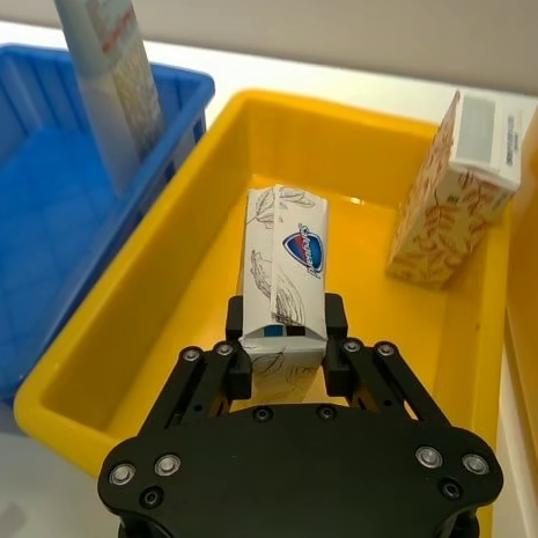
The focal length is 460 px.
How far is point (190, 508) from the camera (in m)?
0.095
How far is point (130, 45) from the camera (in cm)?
22.1
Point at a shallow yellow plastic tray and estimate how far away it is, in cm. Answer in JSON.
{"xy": [113, 352], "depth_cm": 21.3}
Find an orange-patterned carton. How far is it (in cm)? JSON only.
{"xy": [452, 198], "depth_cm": 21.7}
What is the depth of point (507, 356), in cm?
25.4
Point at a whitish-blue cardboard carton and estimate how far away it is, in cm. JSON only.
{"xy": [286, 280], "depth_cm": 15.1}
